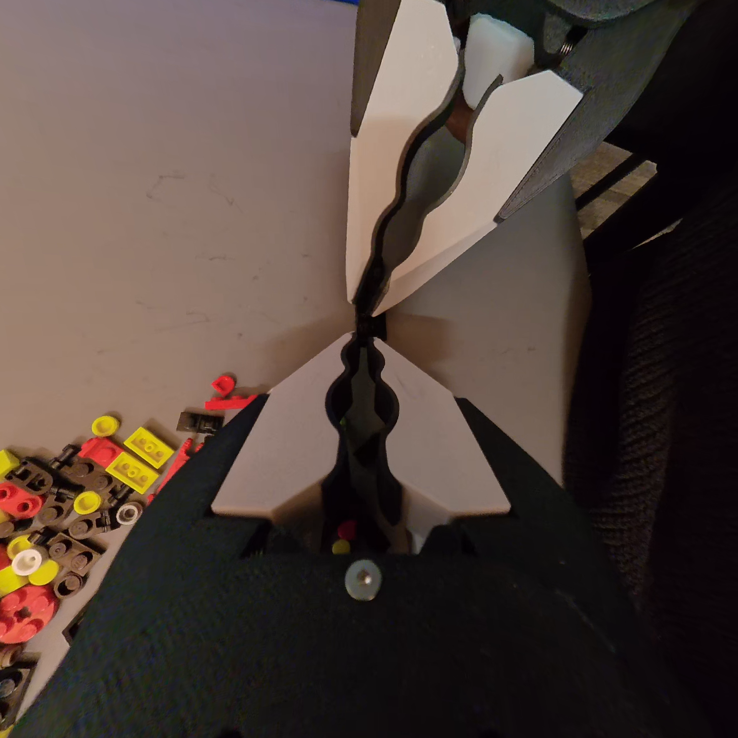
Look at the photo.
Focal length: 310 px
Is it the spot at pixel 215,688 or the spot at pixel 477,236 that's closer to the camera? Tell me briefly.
That's the spot at pixel 215,688.
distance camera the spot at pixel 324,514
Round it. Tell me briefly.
The spot at pixel 324,514 sits about 0.07 meters away.
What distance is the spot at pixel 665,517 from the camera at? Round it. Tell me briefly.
It's roughly 0.14 meters from the lens.
